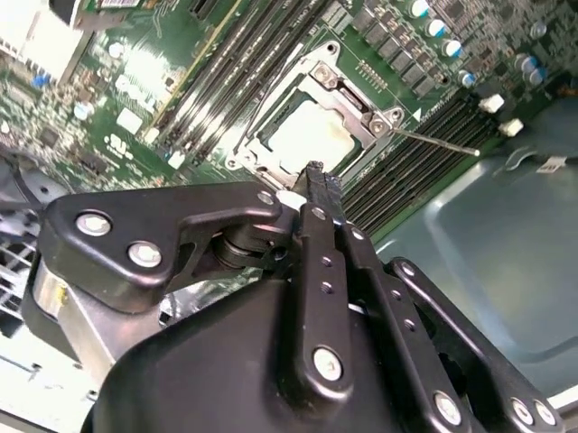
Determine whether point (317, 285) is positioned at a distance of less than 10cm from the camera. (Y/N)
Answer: Y
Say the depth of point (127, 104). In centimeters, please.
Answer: roughly 22.2cm
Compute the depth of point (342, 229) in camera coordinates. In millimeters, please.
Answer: roughly 125mm
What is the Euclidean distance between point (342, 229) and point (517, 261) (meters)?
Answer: roughly 0.107m
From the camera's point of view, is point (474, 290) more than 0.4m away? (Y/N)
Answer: N
